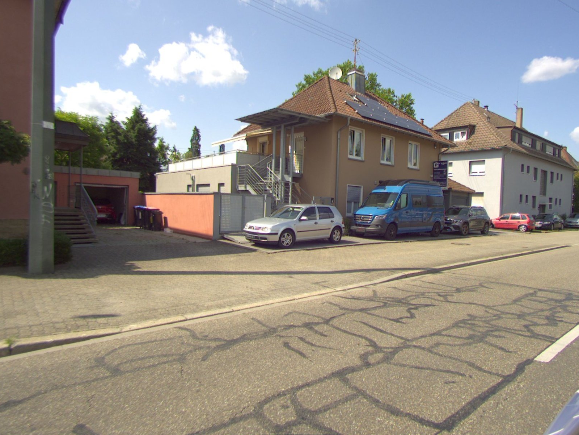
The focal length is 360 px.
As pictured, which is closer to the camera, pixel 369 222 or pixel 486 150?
pixel 369 222

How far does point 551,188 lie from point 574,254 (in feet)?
97.4

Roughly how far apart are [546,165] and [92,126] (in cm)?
4128

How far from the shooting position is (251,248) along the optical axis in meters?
11.7

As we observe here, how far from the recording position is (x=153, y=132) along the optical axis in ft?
172

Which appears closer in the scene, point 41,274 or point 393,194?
point 41,274

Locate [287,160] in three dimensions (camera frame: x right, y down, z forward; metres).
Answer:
(-0.13, -3.08, 20.10)

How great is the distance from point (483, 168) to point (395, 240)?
819 inches

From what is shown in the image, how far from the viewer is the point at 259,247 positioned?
11900 millimetres

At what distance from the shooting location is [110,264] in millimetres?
8381

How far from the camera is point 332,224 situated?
13.3 m

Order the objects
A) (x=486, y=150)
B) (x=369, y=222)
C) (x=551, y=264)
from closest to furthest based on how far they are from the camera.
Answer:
(x=551, y=264) < (x=369, y=222) < (x=486, y=150)

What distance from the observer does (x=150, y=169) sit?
173 feet

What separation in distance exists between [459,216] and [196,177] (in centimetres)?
1505

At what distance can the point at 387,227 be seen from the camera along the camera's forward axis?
15.5m

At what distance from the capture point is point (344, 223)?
13.9 meters

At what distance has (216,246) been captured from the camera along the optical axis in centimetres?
1220

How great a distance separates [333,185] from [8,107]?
12458 mm

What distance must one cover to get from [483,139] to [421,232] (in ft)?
62.5

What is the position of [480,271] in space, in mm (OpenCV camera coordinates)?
(5004, 1362, 9300)

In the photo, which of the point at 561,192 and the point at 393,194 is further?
the point at 561,192

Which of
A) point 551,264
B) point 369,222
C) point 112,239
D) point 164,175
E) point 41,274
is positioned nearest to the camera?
point 41,274

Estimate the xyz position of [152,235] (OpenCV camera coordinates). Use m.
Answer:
(-5.72, 0.70, 15.15)
